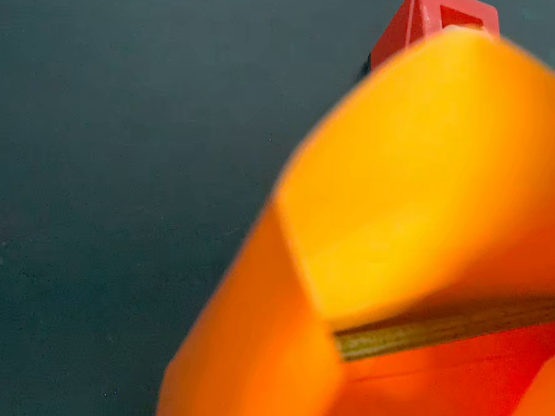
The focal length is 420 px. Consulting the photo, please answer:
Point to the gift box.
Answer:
(457, 326)

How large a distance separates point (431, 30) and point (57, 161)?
0.21m

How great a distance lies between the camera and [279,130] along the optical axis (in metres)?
0.27

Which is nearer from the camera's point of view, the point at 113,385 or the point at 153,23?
the point at 113,385

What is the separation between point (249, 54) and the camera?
28.2 cm

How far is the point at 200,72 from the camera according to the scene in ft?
0.88

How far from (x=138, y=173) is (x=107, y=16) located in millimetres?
95

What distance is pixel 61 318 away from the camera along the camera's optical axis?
8.01 inches

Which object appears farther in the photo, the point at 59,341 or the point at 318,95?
the point at 318,95

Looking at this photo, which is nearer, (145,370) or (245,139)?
(145,370)

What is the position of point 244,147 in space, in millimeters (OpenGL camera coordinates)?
(-18, 32, -258)

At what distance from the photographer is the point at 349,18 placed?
31.6 centimetres

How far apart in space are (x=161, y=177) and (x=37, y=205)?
59mm

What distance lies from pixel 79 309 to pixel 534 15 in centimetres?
42.8

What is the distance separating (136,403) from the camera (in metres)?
0.20

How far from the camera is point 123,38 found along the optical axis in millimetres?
265

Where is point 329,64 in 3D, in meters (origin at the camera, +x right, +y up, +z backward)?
(0.038, 0.091, -0.296)

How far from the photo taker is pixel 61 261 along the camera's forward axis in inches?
8.36
